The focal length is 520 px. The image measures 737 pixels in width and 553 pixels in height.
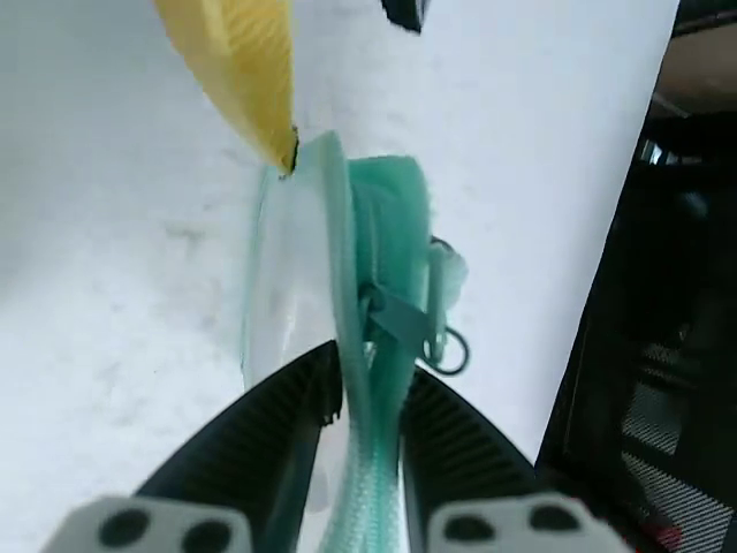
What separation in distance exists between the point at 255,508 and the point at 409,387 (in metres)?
0.05

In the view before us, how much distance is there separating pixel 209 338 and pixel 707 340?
1.612 ft

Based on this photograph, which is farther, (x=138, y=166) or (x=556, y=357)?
(x=556, y=357)

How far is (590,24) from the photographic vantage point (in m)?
0.43

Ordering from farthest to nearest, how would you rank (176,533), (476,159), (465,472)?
(476,159) → (465,472) → (176,533)

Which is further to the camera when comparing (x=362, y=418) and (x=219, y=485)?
(x=362, y=418)

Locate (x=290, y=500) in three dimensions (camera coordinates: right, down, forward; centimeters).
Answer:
(-1.6, 4.0, 9.4)

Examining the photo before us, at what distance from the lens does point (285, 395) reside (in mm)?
112

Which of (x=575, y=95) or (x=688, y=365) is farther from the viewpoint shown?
(x=688, y=365)

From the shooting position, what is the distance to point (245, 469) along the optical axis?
0.291ft

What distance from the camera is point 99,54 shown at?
0.23 m

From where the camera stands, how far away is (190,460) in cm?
9.0

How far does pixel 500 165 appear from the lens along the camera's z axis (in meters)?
0.41

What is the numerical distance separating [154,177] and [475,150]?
8.88 inches

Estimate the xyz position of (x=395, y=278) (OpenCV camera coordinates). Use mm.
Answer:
(4, 0, 144)

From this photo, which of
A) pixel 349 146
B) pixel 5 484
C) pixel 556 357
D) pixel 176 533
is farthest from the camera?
pixel 556 357

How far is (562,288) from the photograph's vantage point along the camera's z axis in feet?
1.62

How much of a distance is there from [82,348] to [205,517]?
225 mm

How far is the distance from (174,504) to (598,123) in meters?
0.48

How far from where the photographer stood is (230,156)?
0.920 ft

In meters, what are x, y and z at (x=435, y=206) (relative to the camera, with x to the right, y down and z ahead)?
(0.040, -0.051, 0.376)

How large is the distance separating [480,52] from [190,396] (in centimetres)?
29.7

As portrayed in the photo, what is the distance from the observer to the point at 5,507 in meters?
0.26
